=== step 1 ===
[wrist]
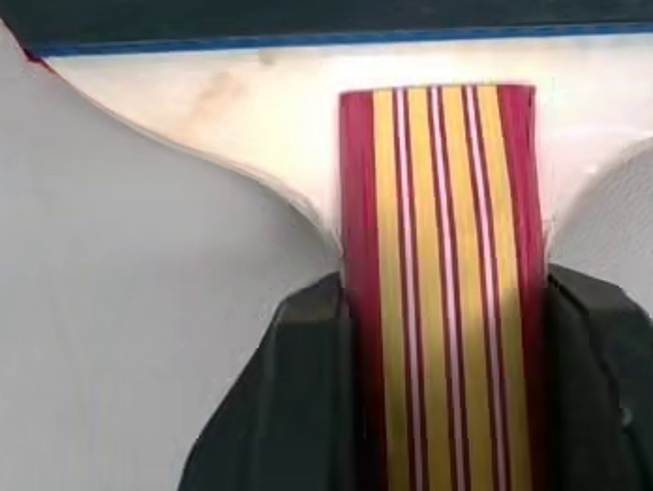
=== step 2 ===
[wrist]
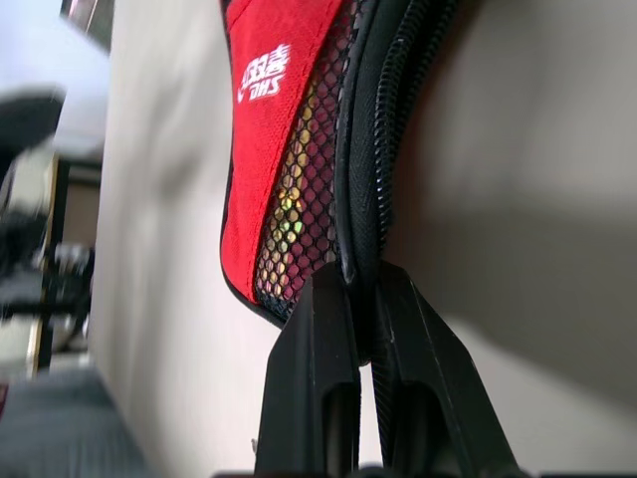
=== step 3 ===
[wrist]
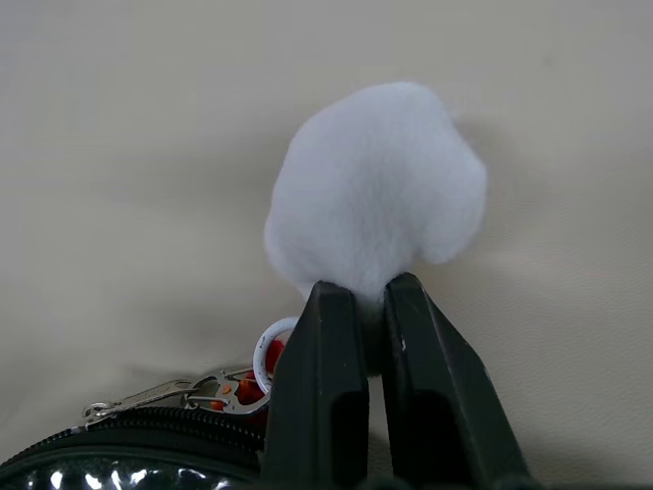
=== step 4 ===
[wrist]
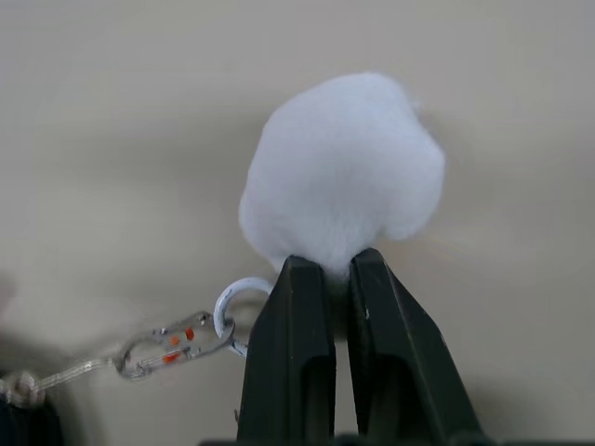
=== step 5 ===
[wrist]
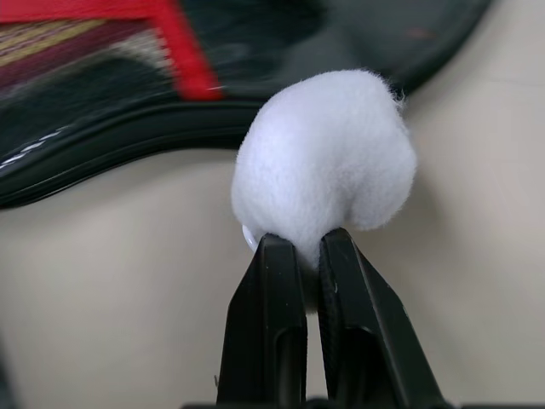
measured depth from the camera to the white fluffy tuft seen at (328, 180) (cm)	7.8
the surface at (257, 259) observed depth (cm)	7.4
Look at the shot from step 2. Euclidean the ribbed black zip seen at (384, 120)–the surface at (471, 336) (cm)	5.7
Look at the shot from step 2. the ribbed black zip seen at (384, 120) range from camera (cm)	8.4
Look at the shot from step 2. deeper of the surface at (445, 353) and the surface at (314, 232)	surface at (314, 232)
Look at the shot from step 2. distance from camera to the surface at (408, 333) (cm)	6.8
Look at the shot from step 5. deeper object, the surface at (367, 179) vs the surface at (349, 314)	surface at (367, 179)
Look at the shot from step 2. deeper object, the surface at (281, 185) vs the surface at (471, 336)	surface at (281, 185)
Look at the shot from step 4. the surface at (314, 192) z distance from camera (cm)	8.1
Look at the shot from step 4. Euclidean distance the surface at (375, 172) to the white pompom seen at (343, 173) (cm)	0.7
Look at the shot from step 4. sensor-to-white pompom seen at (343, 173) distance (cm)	8.0
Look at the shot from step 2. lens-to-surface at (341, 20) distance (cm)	11.6
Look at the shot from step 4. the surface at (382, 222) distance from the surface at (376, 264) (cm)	1.2
